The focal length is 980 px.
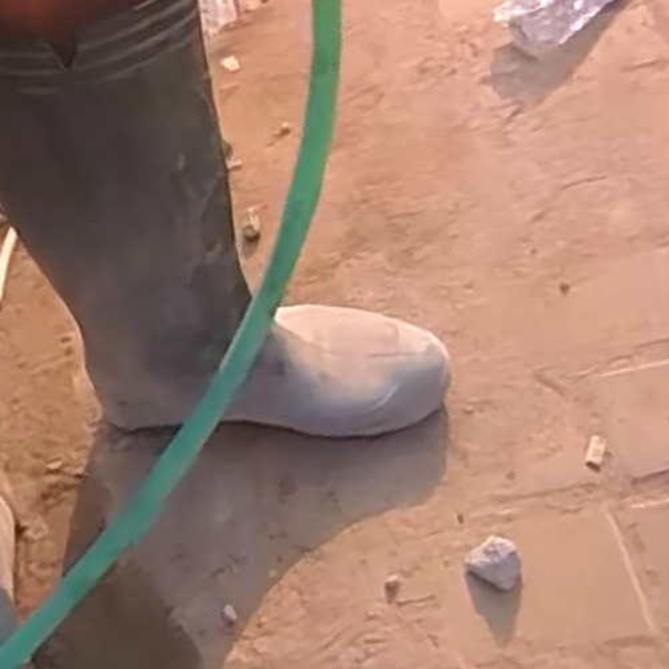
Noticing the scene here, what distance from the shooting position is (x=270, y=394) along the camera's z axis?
0.697 m

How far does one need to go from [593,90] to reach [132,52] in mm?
590

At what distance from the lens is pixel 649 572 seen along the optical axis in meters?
0.639

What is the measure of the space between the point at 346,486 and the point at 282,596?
0.090 metres

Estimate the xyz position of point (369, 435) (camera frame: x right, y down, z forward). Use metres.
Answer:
(0.026, 0.074, 0.721)

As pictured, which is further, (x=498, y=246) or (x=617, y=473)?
(x=498, y=246)

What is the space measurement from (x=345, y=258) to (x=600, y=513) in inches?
12.11

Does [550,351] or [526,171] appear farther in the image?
[526,171]

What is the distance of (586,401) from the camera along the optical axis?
2.375 ft

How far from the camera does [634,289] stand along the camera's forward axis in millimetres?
778

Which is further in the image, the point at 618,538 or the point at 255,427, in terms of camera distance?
the point at 255,427

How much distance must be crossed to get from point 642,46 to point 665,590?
57.5 cm

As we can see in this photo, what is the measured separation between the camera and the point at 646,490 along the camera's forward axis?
669 millimetres

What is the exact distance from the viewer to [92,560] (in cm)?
59.8

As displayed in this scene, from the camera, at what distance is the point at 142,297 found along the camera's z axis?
61.6cm

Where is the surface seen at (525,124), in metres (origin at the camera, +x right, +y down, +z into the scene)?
(0.176, -0.194, 0.908)

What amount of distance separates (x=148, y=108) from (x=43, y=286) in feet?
1.287

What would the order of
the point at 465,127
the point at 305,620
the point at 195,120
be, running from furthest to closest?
the point at 465,127, the point at 305,620, the point at 195,120

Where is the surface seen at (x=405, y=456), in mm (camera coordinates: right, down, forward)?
(51, 88, 710)

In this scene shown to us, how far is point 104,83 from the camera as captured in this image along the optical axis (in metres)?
0.506

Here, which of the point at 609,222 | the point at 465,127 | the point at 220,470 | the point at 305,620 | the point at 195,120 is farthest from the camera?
the point at 465,127

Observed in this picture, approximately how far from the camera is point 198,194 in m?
0.588

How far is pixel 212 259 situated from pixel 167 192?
0.203 ft
